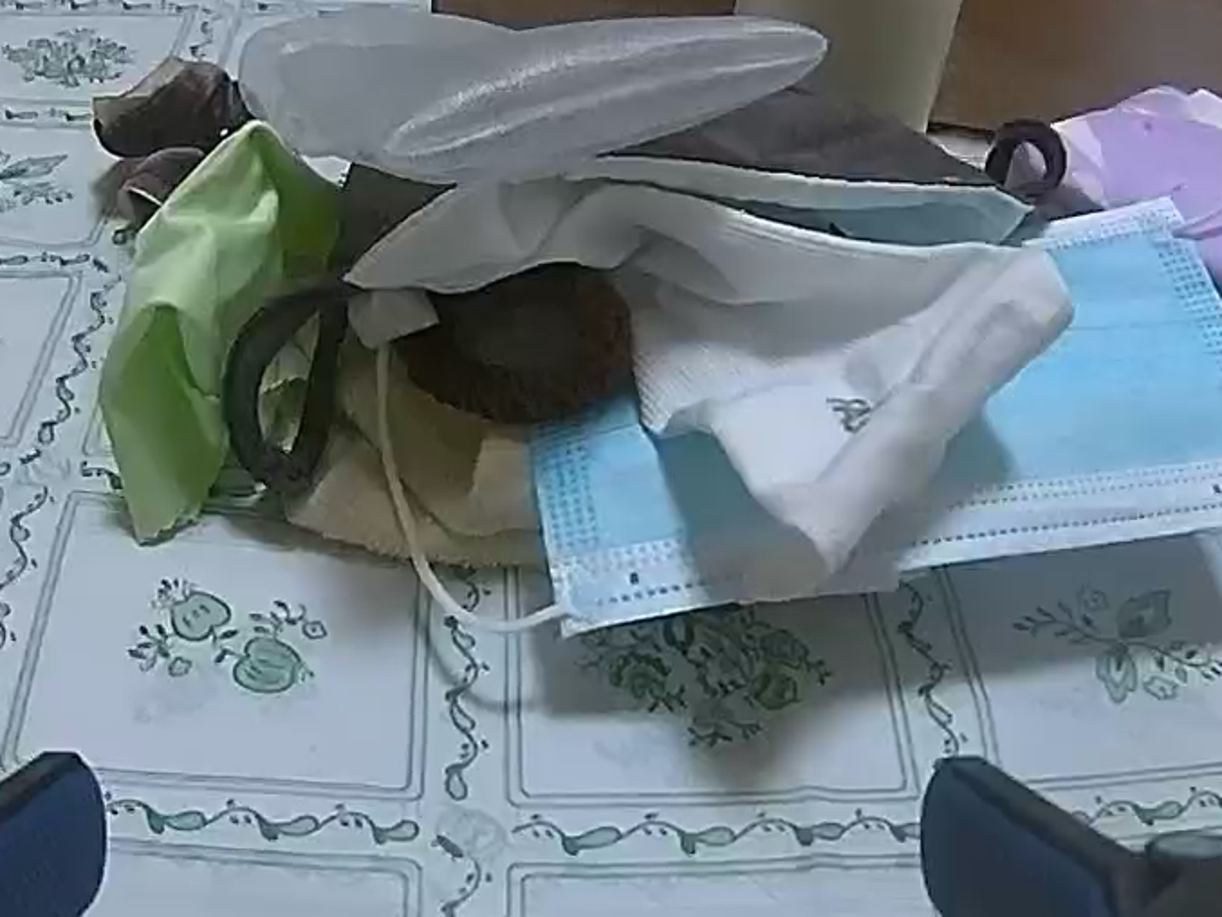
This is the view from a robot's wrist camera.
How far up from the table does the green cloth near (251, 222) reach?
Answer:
6cm
